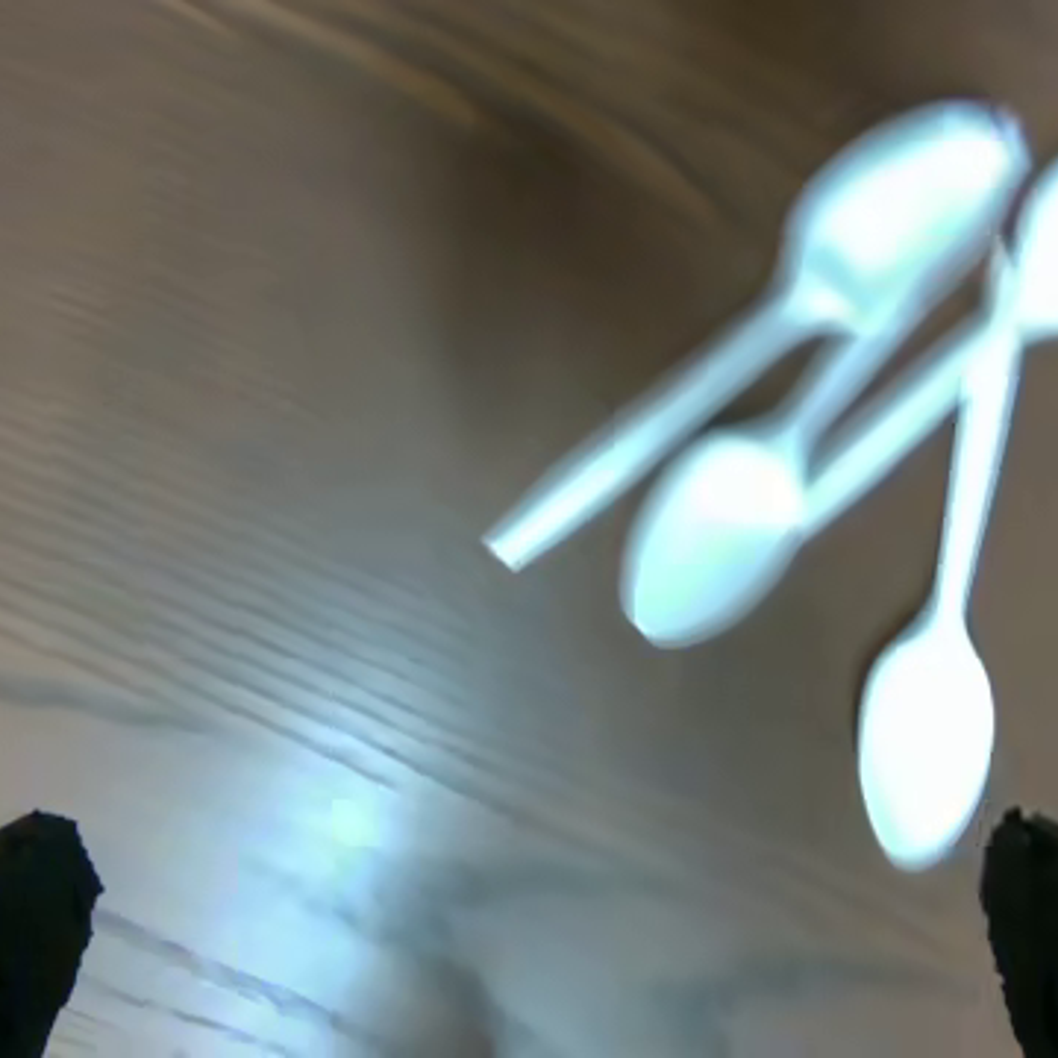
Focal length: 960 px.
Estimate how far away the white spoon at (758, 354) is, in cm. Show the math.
Physical size ≈ 14.9 cm
Opposite edges: (614, 499), (1001, 112)
Apparent size = √((1001 − 614)² + (499 − 112)²) = 547 px
Distance from the camera = focal length × physical size / apparent size = 960 × 14.9 / 547 = 26.1 cm
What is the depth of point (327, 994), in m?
0.282
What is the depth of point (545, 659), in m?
0.272
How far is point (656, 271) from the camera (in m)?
0.261
